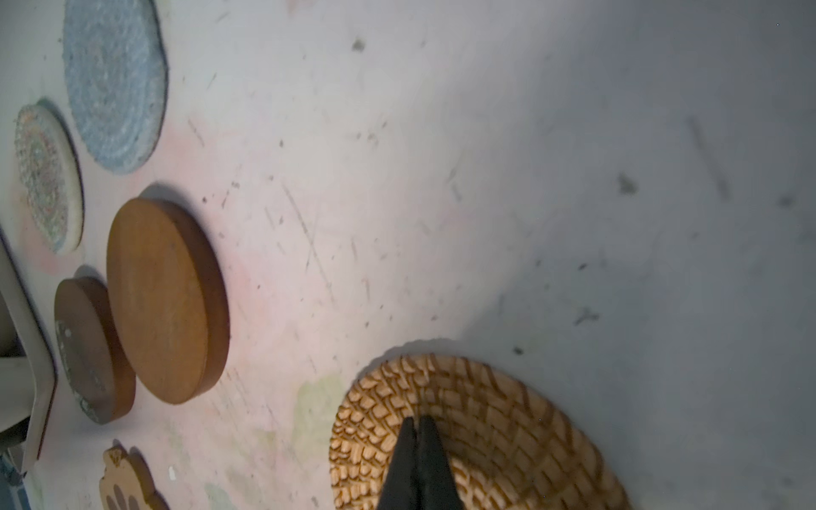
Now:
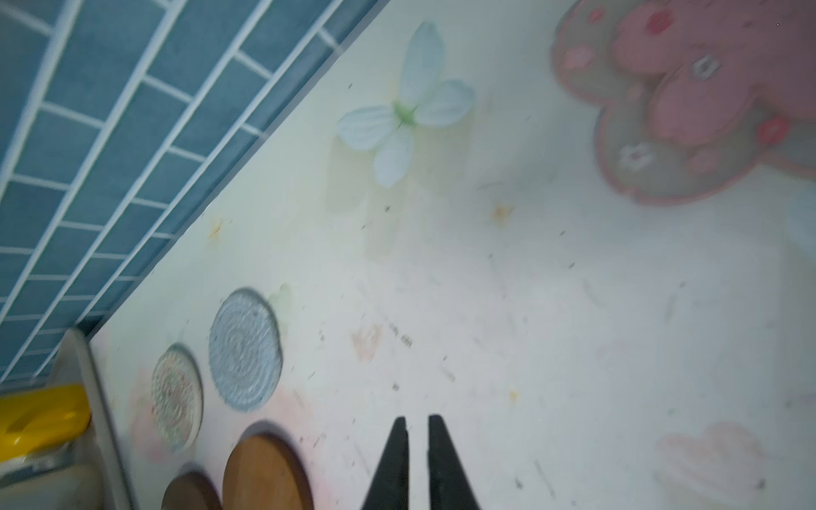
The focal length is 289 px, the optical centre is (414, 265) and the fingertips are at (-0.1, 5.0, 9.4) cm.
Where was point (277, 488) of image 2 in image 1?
[168, 269]
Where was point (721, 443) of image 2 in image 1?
out of view
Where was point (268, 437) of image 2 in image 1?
[152, 200]
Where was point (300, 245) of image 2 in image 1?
out of view
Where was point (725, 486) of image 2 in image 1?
out of view
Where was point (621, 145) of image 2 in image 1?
out of view
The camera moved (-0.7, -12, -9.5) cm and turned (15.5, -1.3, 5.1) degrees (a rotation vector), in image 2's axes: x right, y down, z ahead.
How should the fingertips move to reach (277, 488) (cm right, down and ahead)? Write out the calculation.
In image 1: (168, 269)
Lens distortion: small, but non-square pixels can throw off triangulation
Estimated depth ≈ 24.1 cm
Right of the camera ≈ -11.6 cm
Down from the camera ≈ 17.5 cm
Offset = (right, down, depth) - fingertips = (-11.6, 17.5, 24.1) - (-0.1, 5.0, 9.4) = (-11.5, 12.5, 14.7) cm
Between the fingers? no
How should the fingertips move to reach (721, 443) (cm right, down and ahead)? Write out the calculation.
In image 1: out of view, so can't triangulate
Estimated depth ≈ 12.7 cm
Right of the camera ≈ 13.6 cm
Down from the camera ≈ 7.4 cm
Offset = (right, down, depth) - fingertips = (13.6, 7.4, 12.7) - (-0.1, 5.0, 9.4) = (13.7, 2.4, 3.3) cm
Between the fingers? no
